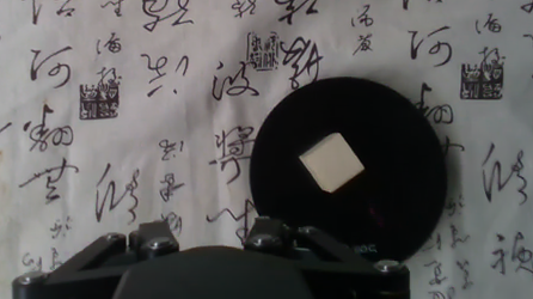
1. Set the gripper width for the block near [330, 162]: how wide is it?
0.033 m
2. How far from the camera would you say the scale near [397, 203] is?
0.408 m
